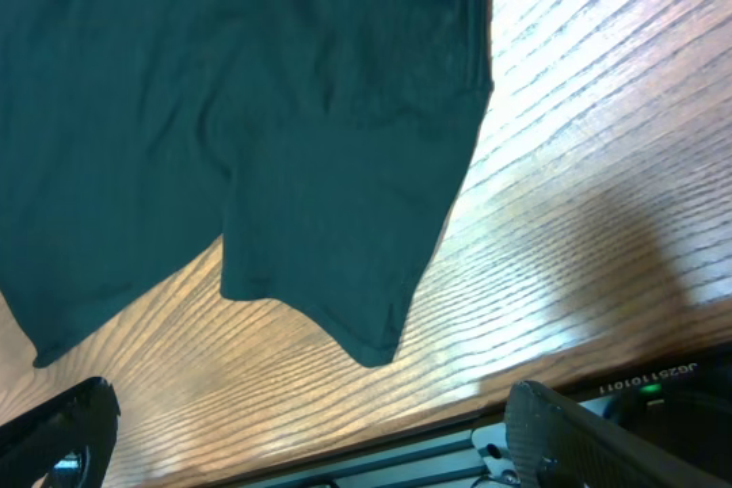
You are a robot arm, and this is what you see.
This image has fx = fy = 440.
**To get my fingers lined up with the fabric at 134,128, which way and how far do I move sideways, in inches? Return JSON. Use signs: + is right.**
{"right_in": -5.7}

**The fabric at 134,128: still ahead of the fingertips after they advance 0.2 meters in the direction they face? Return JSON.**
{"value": true}

